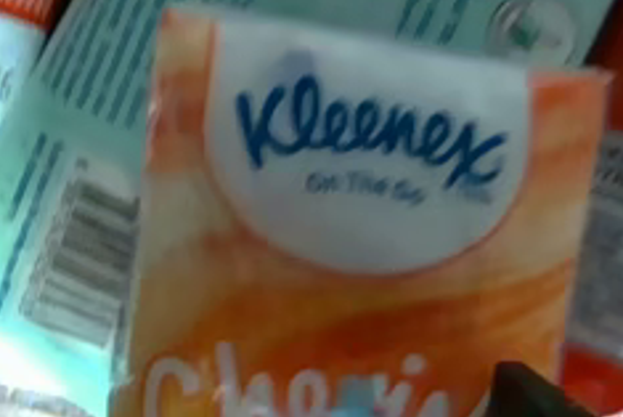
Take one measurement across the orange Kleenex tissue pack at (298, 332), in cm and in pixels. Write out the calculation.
Physical span ≈ 4.8 cm
Edge pixels: (133, 311), (554, 365)
Span in the image = sqrt((554 - 133)^2 + (365 - 311)^2) = 424 px
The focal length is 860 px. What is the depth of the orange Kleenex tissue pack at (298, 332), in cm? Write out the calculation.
Distance from the camera = focal length * physical span / span in the image = 860 * 4.8 / 424 = 9.7 cm
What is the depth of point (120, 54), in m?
0.12
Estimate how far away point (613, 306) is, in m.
0.12
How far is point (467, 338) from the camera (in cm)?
9.3
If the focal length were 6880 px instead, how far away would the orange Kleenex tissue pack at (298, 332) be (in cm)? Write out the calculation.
Distance from the camera = focal length * physical span / span in the image = 6880 * 4.8 / 424 = 77.9 cm
